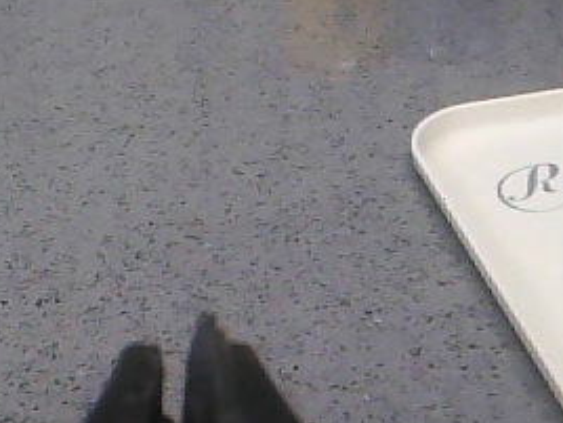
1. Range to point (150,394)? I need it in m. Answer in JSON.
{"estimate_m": 0.107}
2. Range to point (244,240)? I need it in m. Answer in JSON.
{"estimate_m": 0.412}
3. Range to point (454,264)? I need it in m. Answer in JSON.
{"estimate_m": 0.397}
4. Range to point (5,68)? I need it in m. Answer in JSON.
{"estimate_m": 0.546}
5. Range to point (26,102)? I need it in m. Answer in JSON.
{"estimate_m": 0.514}
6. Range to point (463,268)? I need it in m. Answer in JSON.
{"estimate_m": 0.395}
